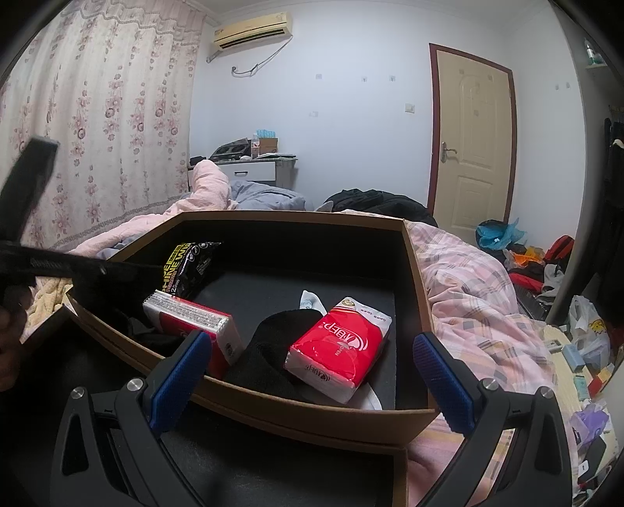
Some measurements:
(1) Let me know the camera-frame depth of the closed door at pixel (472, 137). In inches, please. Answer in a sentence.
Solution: The depth is 63.4 inches.
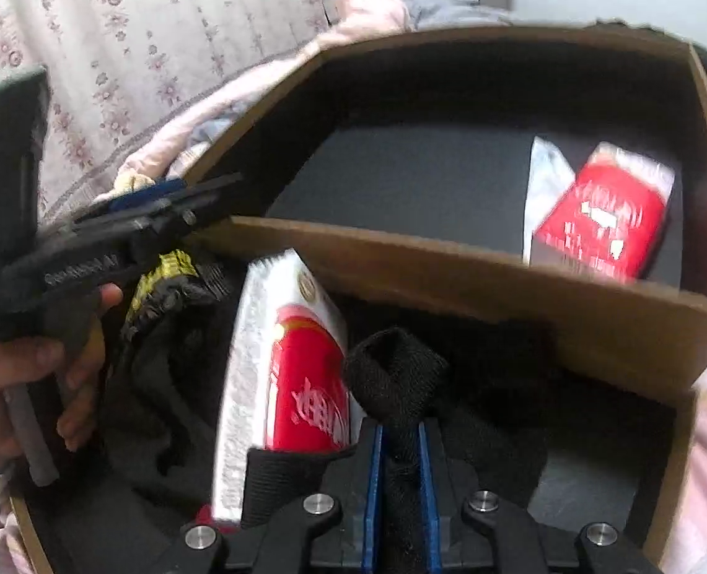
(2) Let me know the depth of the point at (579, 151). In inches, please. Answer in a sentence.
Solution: The depth is 8.3 inches.
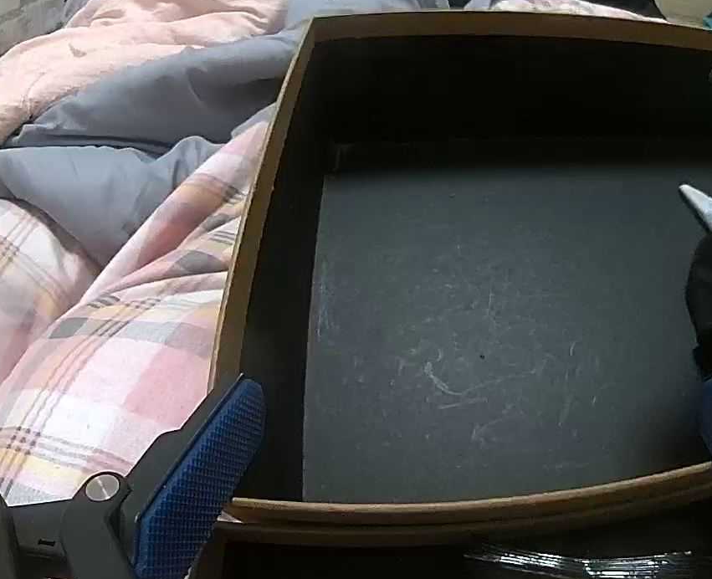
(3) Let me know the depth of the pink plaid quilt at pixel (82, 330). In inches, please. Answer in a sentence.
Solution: The depth is 8.3 inches.
